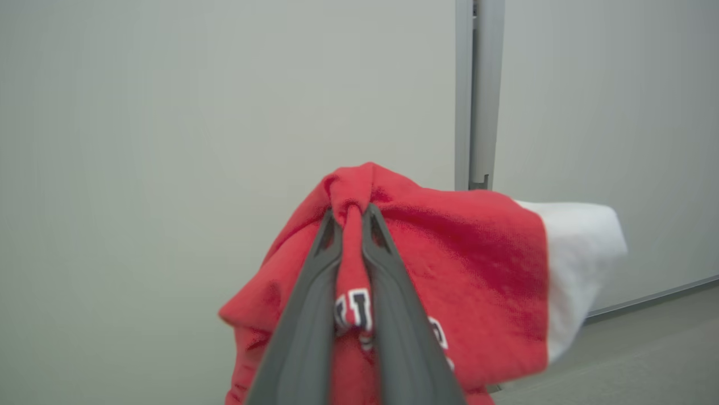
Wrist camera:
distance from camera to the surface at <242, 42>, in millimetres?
~378 millimetres

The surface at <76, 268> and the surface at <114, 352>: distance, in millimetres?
~195 millimetres

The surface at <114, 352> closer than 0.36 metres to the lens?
No

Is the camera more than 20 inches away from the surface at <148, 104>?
No

